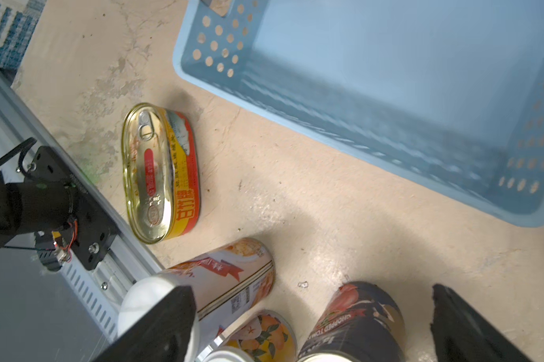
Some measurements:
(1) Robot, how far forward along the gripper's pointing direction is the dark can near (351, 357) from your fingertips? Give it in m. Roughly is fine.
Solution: 0.03
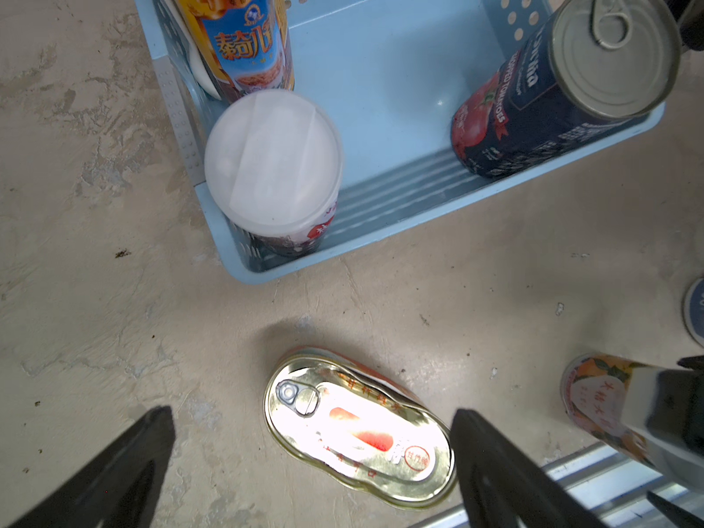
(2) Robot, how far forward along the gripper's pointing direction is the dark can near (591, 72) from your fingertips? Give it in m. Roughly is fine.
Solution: 0.12
